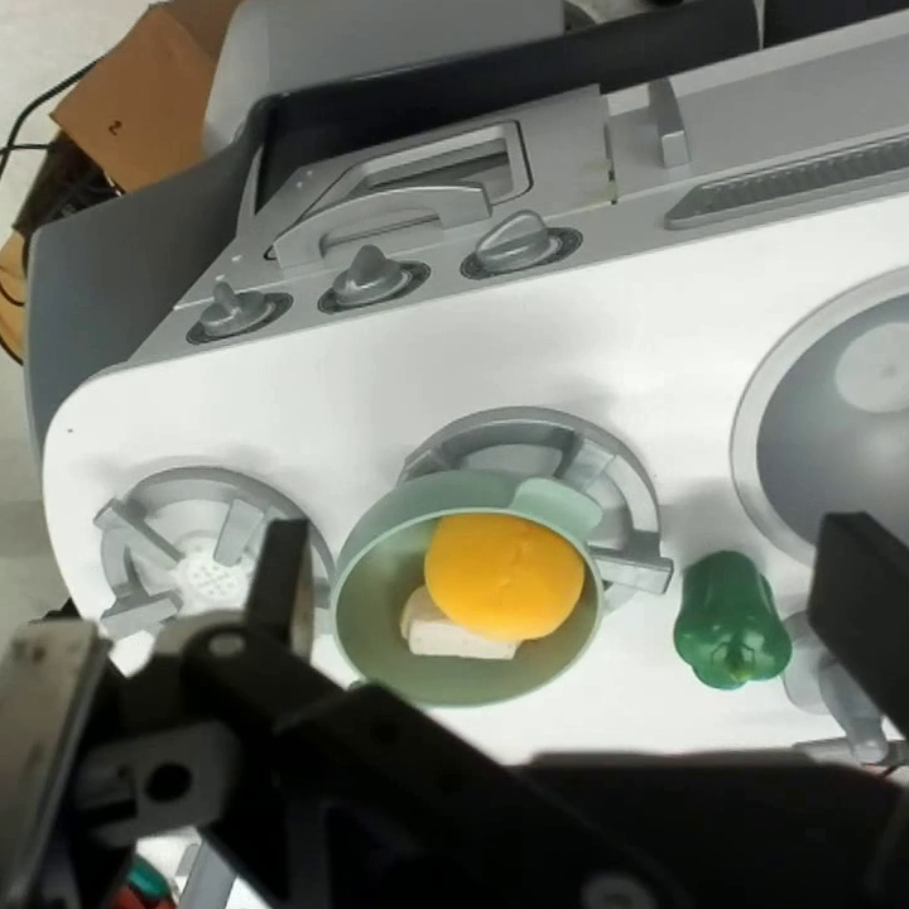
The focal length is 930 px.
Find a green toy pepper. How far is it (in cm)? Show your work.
Location: (730, 619)
Edges: (699, 559), (749, 683)
Apparent size = √((749 − 699)² + (683 − 559)²) = 134 px
Physical size ≈ 6.4 cm
Depth = focal length × physical size / apparent size = 930 × 6.4 / 134 = 44.4 cm
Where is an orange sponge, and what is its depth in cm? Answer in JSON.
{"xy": [503, 573], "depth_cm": 37.8}
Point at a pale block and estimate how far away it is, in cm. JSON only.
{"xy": [458, 635], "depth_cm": 41.5}
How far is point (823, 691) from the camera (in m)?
0.46
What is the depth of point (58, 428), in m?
0.48
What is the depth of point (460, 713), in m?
0.53
